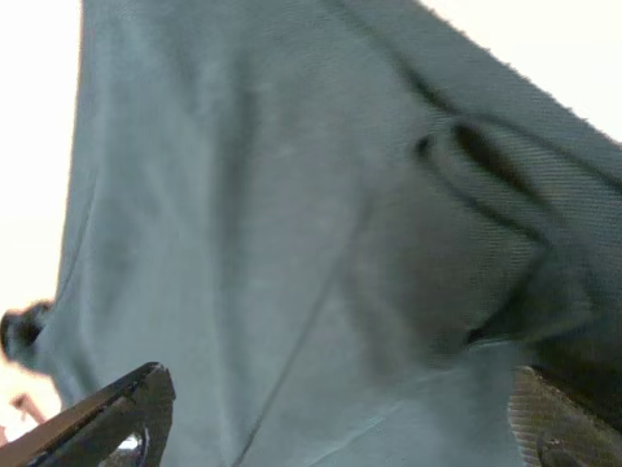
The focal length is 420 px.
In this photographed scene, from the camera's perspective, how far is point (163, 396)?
94 millimetres

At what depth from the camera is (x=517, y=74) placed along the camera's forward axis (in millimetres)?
95

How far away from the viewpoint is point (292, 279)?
17.2 cm

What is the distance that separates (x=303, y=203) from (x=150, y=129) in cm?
10.1

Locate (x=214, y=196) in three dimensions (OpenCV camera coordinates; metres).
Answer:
(-0.043, -0.016, 0.191)

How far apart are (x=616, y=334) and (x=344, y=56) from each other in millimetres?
105

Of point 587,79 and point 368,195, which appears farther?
point 368,195

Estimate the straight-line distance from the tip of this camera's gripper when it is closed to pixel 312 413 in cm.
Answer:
10.2

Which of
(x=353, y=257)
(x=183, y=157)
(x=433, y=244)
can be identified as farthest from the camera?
(x=183, y=157)

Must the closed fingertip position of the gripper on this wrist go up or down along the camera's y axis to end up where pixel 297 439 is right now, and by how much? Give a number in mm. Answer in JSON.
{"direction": "down", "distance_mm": 64}

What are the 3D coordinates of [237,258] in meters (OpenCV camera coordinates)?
(-0.033, 0.011, 0.193)

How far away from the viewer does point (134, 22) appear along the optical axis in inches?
7.51

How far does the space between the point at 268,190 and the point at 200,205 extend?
0.050 m

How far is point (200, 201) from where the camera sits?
0.199 m

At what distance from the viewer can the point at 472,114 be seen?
0.343 ft

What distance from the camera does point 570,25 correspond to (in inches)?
3.35

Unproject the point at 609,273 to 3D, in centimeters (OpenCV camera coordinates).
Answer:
(7.0, 0.9, 9.4)

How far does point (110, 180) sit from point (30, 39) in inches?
4.21

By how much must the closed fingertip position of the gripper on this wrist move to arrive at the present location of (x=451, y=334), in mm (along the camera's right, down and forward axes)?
(36, -4, 31)

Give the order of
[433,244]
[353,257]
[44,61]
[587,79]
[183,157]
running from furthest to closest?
[44,61], [183,157], [353,257], [433,244], [587,79]

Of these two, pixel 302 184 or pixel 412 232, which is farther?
pixel 302 184

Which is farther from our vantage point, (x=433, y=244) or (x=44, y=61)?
(x=44, y=61)

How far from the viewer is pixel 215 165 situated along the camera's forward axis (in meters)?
0.183

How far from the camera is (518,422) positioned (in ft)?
0.290

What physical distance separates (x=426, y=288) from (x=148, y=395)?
82 millimetres

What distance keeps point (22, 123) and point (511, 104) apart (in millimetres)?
352

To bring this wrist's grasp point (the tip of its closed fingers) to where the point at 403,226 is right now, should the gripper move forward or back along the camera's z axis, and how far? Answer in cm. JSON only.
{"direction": "forward", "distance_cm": 3.4}
